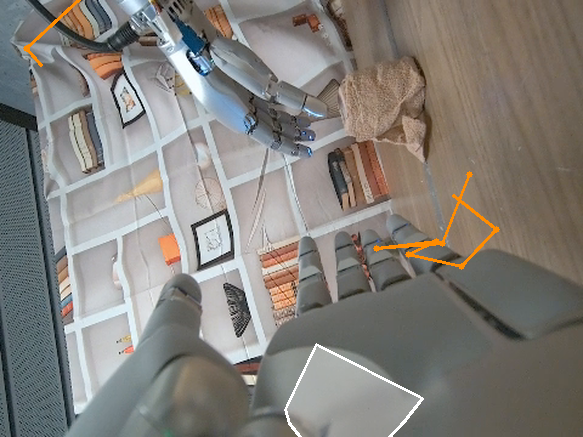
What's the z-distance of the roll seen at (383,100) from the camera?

Roughly 264 mm from the viewpoint.

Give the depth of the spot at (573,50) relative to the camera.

Estimated at 103 mm.

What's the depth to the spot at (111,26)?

The depth is 791 mm.

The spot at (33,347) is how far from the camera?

It's about 1221 mm away.

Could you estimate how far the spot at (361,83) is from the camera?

Somewhere near 267 mm.

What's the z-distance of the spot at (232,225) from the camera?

Somewhere near 641 mm.

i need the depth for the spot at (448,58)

Looks like 202 mm.

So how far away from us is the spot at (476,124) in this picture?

Depth: 184 mm.

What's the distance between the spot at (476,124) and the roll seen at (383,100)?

Approximately 101 mm.

